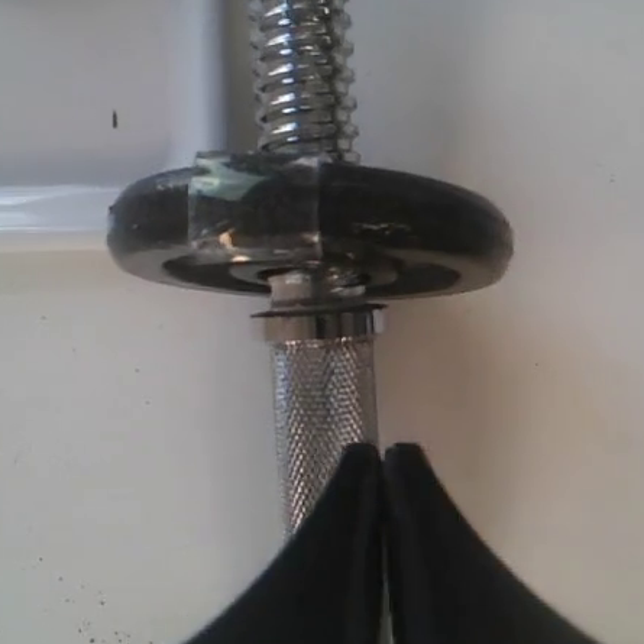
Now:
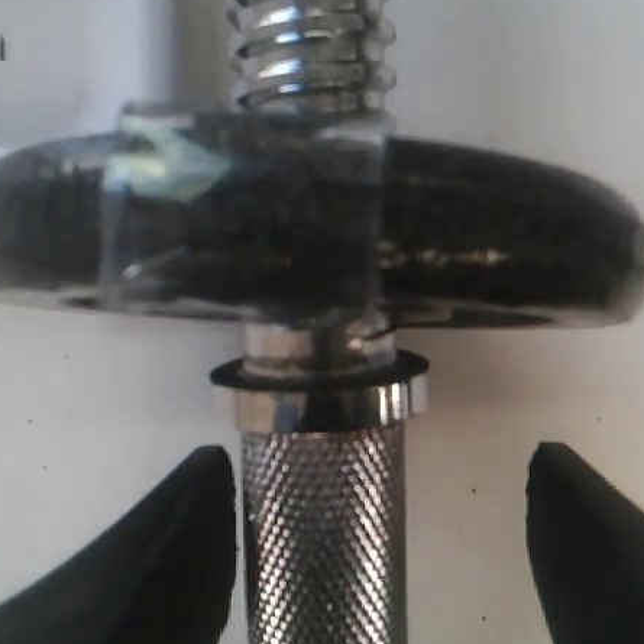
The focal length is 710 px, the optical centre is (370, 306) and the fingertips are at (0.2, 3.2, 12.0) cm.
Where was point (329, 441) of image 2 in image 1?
[321, 348]
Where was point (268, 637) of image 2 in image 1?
[290, 471]
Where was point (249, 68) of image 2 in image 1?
[267, 128]
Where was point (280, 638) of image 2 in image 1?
[296, 470]
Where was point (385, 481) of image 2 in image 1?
[357, 375]
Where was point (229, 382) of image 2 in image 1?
[261, 315]
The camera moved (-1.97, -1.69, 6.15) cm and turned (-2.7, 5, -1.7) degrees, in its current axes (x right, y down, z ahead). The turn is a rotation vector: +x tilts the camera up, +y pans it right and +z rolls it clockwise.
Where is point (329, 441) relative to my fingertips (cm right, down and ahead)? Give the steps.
In image 1: (321, 348)
Lens distortion: small
Without the rotation = (321, 348) rotated by (2.7, -5, 1.7) degrees = (258, 312)
Parallax in y = 312 - 441 = -129 px
Pixels from centre = 312 - 306 = 6 px
Depth = (focal length × move down - pixels from centre × move ahead) / parallax = (710 × (-1.69) - 6 × 6.15) / (-129) = (-1199.9 - 36.9) / (-129) = -1236.8 / (-129) = 9.6 cm
Right of the camera = (x - centre x) × depth / focal length = (329 - 370) × 9.6 / 710 = -0.6 cm
Down from the camera = (y - centre y) × depth / focal length = (441 - 306) × 9.6 / 710 = 1.8 cm
Offset = (right, down, depth) - fingertips = (-0.6, 1.8, 9.6) - (0.2, 3.2, 12.0) = (-0.8, -1.4, -2.4) cm
Between the fingers? no
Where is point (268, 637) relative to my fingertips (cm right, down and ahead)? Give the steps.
In image 1: (290, 471)
Lens distortion: small
Without the rotation = (290, 471) rotated by (2.7, -5, 1.7) degrees = (223, 435)
Parallax in y = 435 - 637 = -202 px
Pixels from centre = 435 - 306 = 129 px
Depth = (focal length × move down - pixels from centre × move ahead) / parallax = (710 × (-1.69) - 129 × 6.15) / (-202) = (-1199.9 - 793.35) / (-202) = -1993.25 / (-202) = 9.9 cm
Right of the camera = (x - centre x) × depth / focal length = (268 - 370) × 9.9 / 710 = -1.4 cm
Down from the camera = (y - centre y) × depth / focal length = (637 - 306) × 9.9 / 710 = 4.6 cm
Offset = (right, down, depth) - fingertips = (-1.4, 4.6, 9.9) - (0.2, 3.2, 12.0) = (-1.6, 1.4, -2.1) cm
Between the fingers? yes
